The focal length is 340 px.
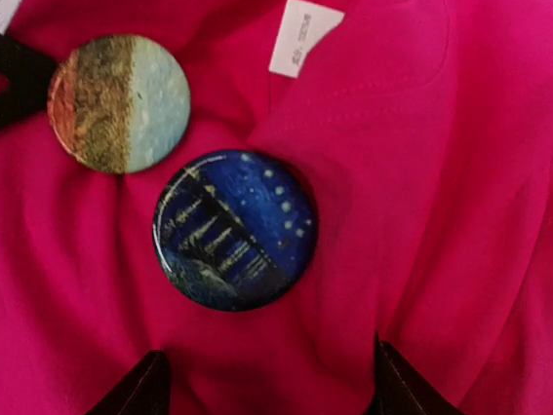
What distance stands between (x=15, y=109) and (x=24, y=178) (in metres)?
0.03

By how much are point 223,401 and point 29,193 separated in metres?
0.09

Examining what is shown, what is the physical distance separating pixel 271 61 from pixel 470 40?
0.07 metres

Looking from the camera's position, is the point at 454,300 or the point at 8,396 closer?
the point at 454,300

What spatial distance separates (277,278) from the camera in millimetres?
86

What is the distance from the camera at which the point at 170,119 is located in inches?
3.55

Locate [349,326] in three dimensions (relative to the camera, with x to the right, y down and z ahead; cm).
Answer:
(2.0, 3.3, 8.8)

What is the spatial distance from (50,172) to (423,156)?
0.12 meters

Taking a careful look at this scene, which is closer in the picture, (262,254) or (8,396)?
(262,254)

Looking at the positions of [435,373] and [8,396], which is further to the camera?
[8,396]

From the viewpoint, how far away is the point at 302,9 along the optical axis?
0.317 feet

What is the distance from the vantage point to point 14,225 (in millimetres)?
91

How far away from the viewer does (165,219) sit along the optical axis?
0.271ft

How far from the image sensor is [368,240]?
8.7 cm

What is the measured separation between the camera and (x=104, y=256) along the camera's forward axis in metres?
0.10

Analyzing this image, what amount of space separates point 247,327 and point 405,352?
0.158ft

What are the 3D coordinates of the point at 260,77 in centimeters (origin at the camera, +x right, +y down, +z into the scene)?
(-0.5, -4.1, 9.9)

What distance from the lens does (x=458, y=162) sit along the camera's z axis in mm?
95

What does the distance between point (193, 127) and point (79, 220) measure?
0.05 metres

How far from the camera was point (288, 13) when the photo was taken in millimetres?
98

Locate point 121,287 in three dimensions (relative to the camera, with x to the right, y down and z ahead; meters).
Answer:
(-0.048, 0.026, 0.096)
